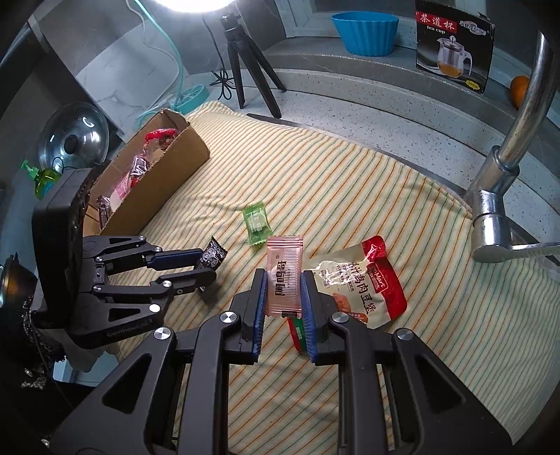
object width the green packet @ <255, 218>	2cm
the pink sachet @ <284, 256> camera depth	12cm
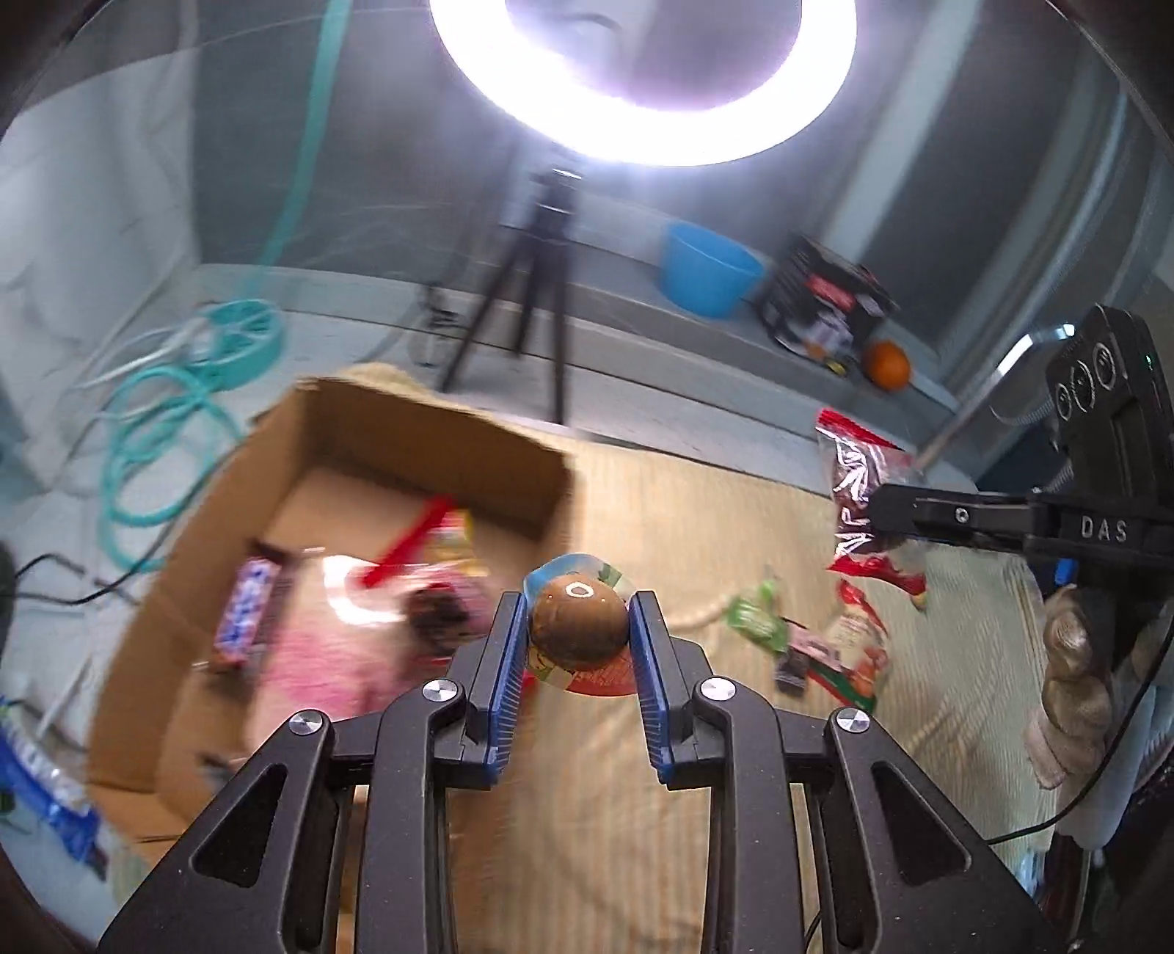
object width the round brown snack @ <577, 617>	3cm
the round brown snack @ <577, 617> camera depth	11cm
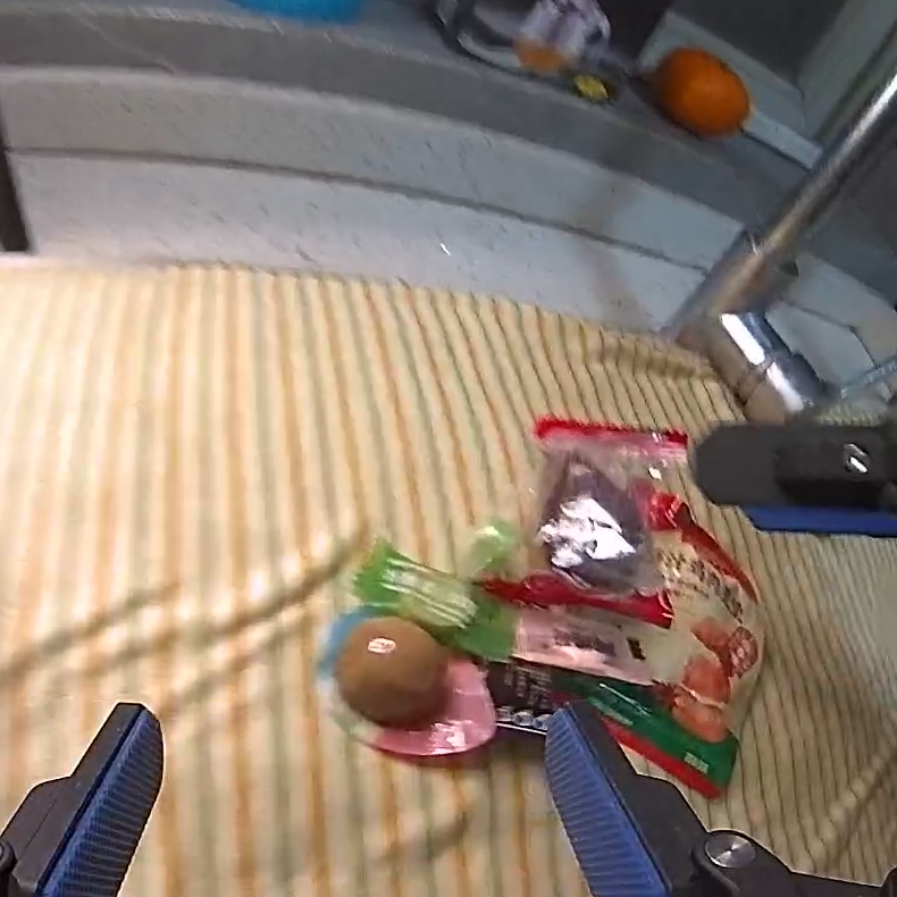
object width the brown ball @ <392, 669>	3cm
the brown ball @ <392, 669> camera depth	17cm
